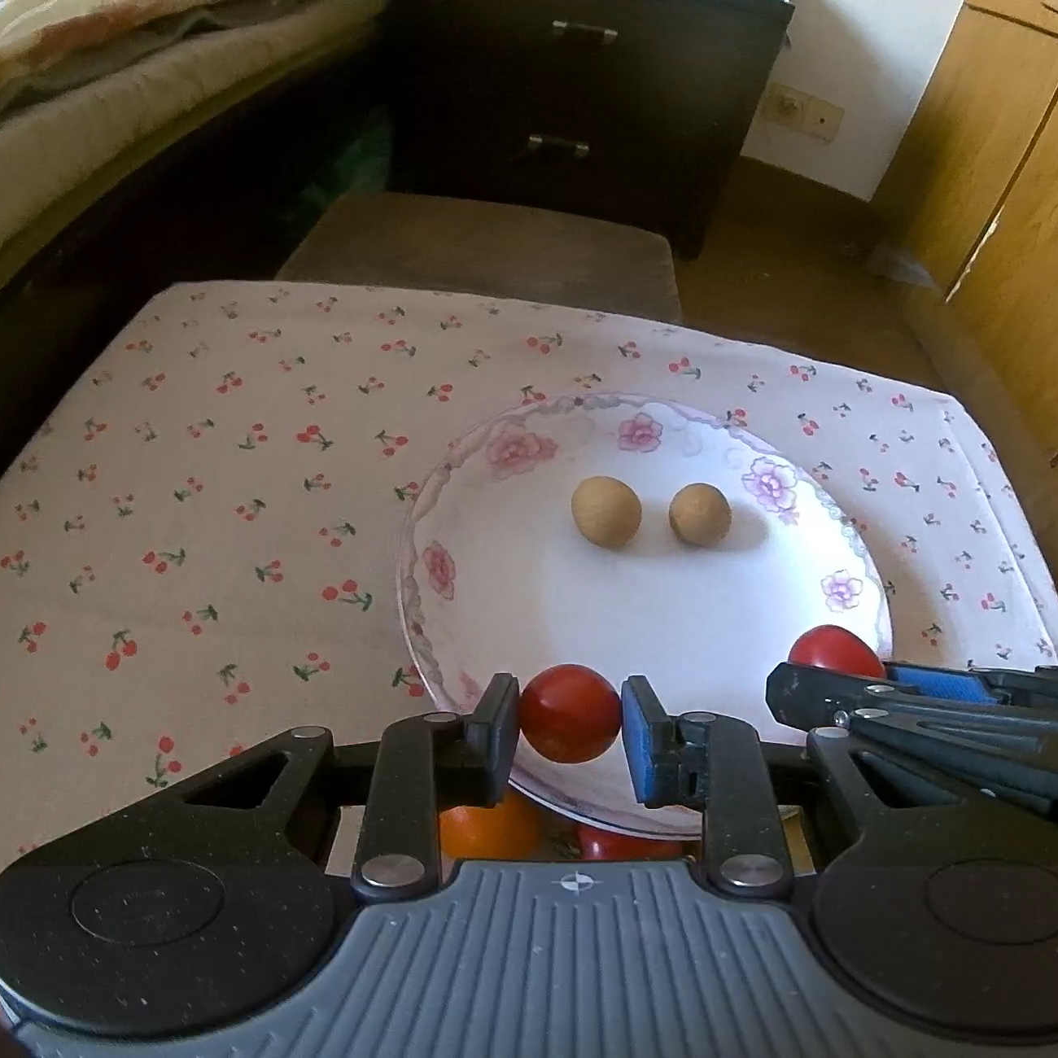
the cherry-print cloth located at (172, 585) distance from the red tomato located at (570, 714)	167 millimeters
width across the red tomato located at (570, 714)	25 millimeters
